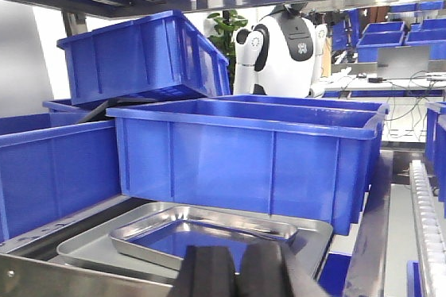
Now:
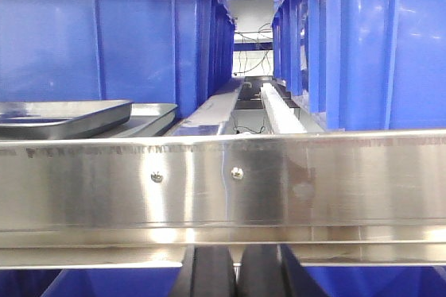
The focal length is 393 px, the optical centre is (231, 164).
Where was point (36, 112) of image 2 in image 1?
[221, 220]
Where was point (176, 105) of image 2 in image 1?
[332, 226]
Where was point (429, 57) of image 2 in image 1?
out of view
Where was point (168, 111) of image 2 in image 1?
[324, 235]
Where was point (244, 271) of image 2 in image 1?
on the gripper
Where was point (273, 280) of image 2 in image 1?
on the gripper
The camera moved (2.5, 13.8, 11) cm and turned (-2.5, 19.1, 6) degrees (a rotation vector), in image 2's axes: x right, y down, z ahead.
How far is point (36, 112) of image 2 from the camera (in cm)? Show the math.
Match in image 1: (221, 220)
Lens distortion: small
With the camera's turn undone = (221, 220) rotated by (2.5, -19.1, -6) degrees = (90, 213)
Disparity in y = 213 − 112 = 101 px
Pixels from centre = 213 − 164 = 49 px
Depth = (focal length × move down − pixels from centre × move ahead) / disparity = (393 × 13.8 − 49 × 11) / 101 = (5423.4 − 539) / 101 = 4884.4 / 101 = 48.4 cm
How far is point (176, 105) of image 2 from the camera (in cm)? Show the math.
Match in image 1: (332, 226)
Lens distortion: small
With the camera's turn undone = (332, 226) rotated by (2.5, -19.1, -6) degrees = (204, 203)
Disparity in y = 203 − 105 = 98 px
Pixels from centre = 203 − 164 = 39 px
Depth = (focal length × move down − pixels from centre × move ahead) / disparity = (393 × 13.8 − 39 × 11) / 98 = (5423.4 − 429) / 98 = 4994.4 / 98 = 51.0 cm
